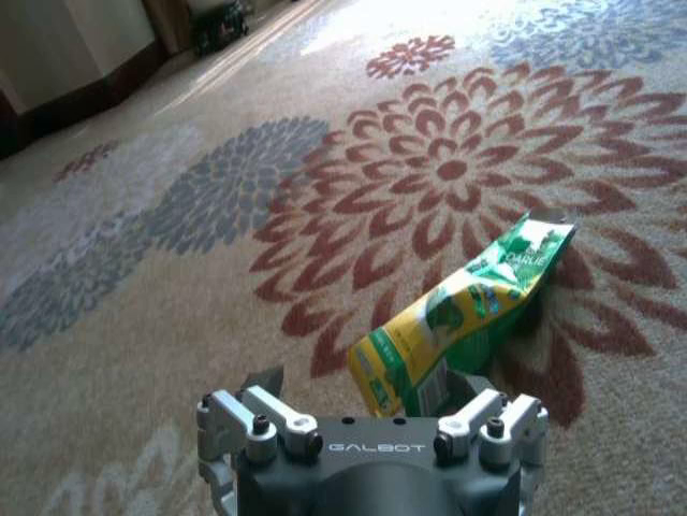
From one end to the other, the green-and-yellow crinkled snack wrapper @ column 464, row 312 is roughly 20 cm.
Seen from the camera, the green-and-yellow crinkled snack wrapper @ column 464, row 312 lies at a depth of 26 cm.
